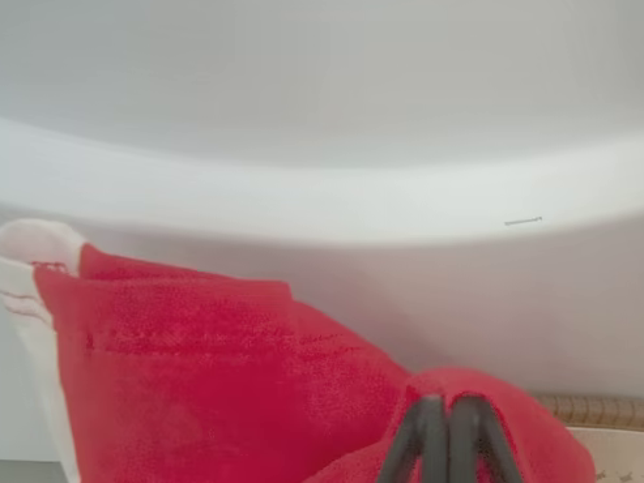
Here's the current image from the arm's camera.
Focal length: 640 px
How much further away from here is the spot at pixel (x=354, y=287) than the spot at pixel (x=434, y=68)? Along the optical axis, the spot at pixel (x=354, y=287) is offset behind the spot at pixel (x=434, y=68) by 0.043m.
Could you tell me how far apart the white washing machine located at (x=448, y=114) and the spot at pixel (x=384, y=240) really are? Taking depth into account, the white washing machine located at (x=448, y=114) and the spot at pixel (x=384, y=240) are 0.039m apart.
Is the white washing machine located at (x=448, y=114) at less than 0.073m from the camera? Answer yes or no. no
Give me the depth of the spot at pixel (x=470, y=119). The spot at pixel (x=470, y=119) sits 0.152m from the camera.
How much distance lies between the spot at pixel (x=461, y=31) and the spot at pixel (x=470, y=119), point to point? The vector from the spot at pixel (x=461, y=31) to the spot at pixel (x=470, y=119) has a length of 0.022m.
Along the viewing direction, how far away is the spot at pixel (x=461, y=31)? The spot at pixel (x=461, y=31) has a depth from the camera of 0.137m.
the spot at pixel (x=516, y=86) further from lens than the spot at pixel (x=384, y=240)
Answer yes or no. no
